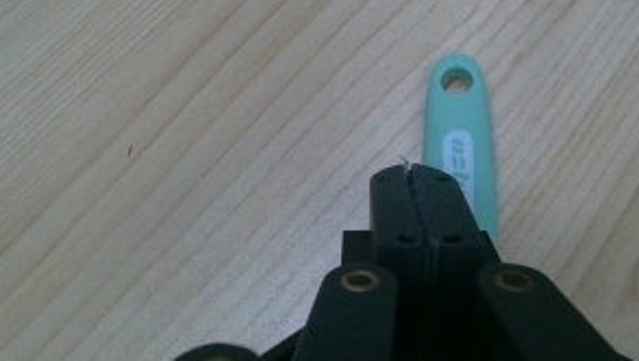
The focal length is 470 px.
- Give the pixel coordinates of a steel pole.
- No steel pole visible.
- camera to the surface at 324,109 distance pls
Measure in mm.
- 131 mm.
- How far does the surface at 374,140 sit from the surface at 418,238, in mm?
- 52 mm.
